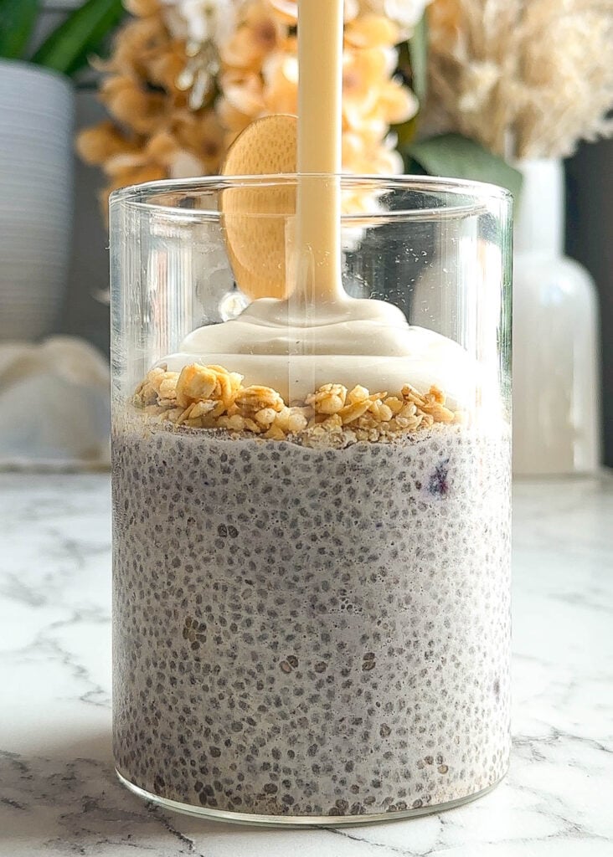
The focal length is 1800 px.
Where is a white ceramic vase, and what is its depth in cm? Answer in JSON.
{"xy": [551, 336], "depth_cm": 88.3}
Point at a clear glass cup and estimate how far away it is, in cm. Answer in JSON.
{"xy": [311, 510], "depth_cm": 35.1}
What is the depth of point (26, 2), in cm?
101.3
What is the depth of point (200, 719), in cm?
36.3
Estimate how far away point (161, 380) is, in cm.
36.9
